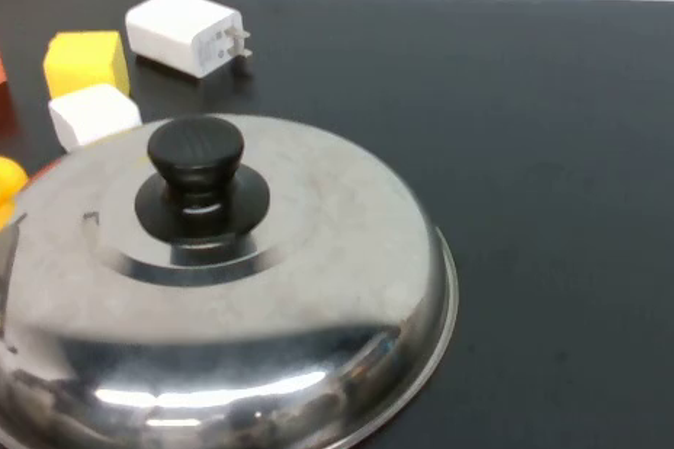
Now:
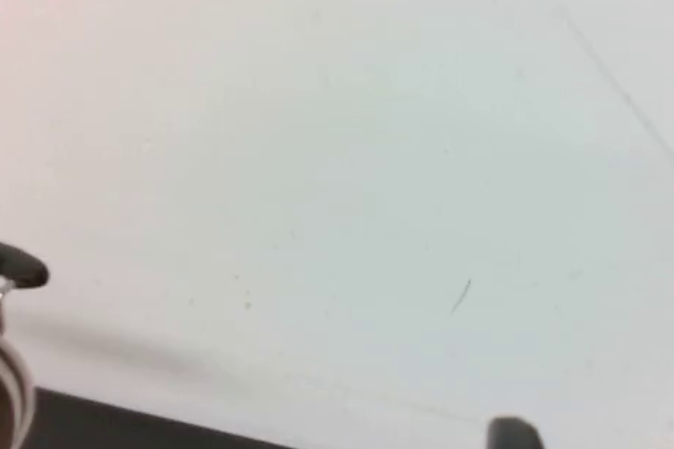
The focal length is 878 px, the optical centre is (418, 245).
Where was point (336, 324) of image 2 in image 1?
out of view
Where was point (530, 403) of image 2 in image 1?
out of view
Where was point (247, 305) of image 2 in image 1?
out of view
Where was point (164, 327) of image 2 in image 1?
out of view
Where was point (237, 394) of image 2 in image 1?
out of view
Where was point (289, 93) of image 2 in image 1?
out of view
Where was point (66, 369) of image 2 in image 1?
out of view
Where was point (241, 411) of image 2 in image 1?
out of view
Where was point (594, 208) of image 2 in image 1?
out of view
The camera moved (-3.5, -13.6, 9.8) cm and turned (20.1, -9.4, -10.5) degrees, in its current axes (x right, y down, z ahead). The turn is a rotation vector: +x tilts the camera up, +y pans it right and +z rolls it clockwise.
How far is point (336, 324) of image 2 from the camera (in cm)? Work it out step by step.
Same point in image 1: out of view, so can't triangulate
Estimated depth ~ 60.5 cm
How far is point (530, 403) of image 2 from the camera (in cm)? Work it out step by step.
Same point in image 1: out of view, so can't triangulate
Estimated depth ~ 58.6 cm
